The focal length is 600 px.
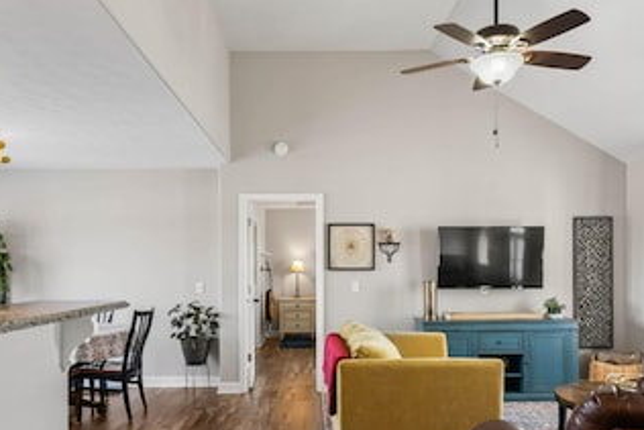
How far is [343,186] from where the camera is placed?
256 inches

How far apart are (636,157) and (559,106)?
1064 mm

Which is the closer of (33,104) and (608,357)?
(33,104)

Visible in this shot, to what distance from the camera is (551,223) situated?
6.54 metres

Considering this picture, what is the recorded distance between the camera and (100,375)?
17.1ft

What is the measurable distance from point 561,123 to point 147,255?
4.71 m

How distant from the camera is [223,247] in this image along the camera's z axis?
6.49m

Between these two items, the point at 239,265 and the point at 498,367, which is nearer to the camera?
the point at 498,367

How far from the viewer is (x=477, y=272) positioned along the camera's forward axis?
6.31m

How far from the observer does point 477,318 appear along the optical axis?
606 cm

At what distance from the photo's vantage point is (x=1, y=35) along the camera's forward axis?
9.14 ft

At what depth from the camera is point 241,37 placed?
6201mm

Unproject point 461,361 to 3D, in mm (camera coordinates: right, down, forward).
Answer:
(881, 935, 3716)

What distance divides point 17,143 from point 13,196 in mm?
1775

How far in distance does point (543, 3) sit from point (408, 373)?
299 cm

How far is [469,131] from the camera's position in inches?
259

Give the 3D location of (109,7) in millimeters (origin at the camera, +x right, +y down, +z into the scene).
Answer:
(-865, -832, 2521)

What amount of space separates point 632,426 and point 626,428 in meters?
0.02

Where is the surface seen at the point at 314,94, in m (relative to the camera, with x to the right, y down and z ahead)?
(-0.08, -1.26, 6.58)

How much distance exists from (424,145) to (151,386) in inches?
158

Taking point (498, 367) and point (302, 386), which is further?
point (302, 386)
